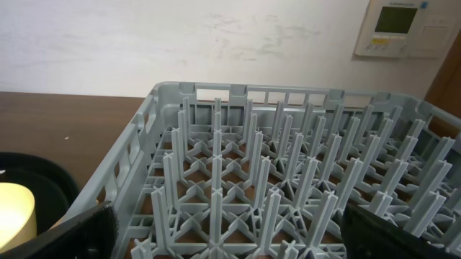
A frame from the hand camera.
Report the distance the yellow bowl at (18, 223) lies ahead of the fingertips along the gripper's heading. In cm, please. 9.1 cm more.
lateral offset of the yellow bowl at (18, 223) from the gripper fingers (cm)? 20.2 cm to the left, roughly.
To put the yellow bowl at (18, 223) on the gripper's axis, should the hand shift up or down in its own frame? You'd move down.
